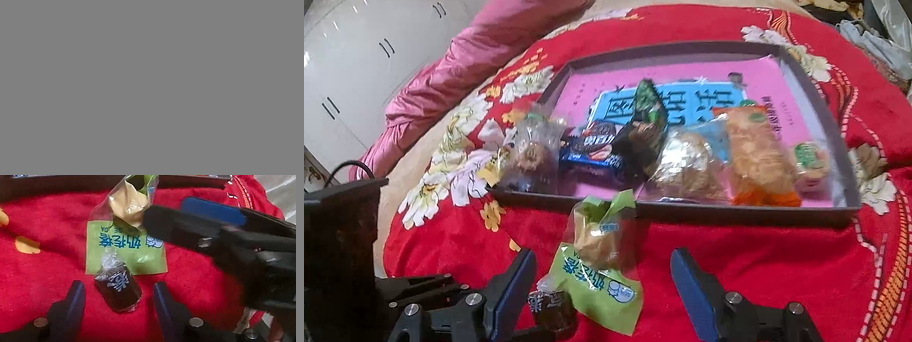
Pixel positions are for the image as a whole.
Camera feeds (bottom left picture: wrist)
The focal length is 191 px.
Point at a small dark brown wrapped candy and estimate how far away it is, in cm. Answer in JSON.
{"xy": [118, 290], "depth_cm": 12.1}
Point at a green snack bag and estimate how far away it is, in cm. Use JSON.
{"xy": [126, 244], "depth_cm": 15.2}
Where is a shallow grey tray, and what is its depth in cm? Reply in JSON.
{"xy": [95, 181], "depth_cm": 13.5}
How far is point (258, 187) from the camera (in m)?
0.368
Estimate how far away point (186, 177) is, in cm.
17.9
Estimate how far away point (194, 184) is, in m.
0.198
